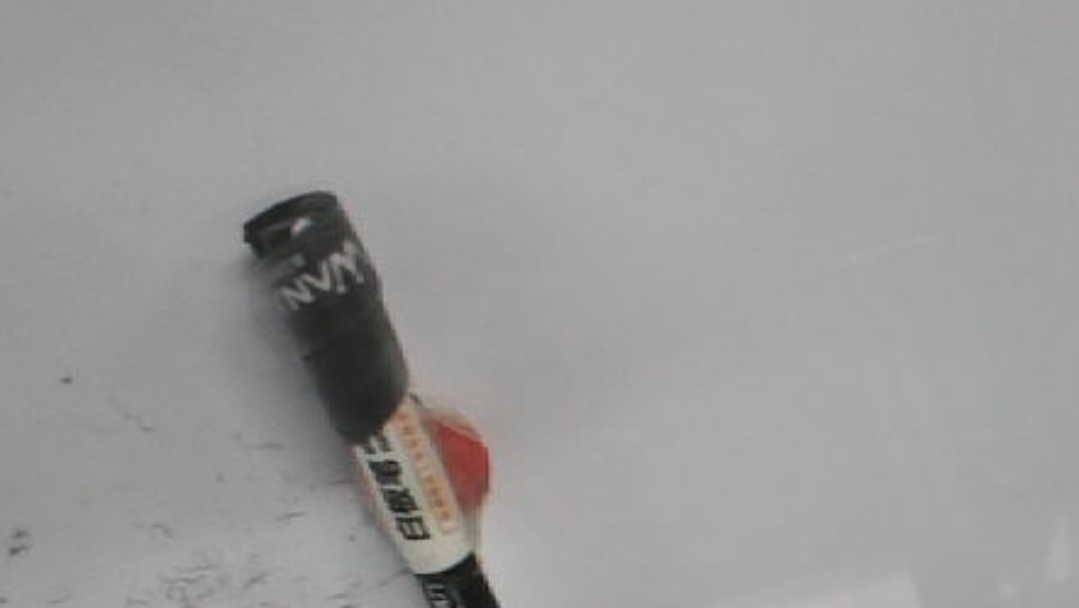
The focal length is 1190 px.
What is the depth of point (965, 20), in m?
0.25
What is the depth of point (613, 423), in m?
0.28
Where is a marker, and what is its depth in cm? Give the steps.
Location: (386, 457)
Opposite edges: (365, 492), (440, 457)
Size in the image = √((440 - 365)² + (492 - 457)²) = 83 px
Physical size ≈ 1.8 cm
Distance from the camera = focal length · physical size / size in the image = 1190 · 1.8 / 83 = 25.8 cm
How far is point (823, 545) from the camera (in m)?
0.31
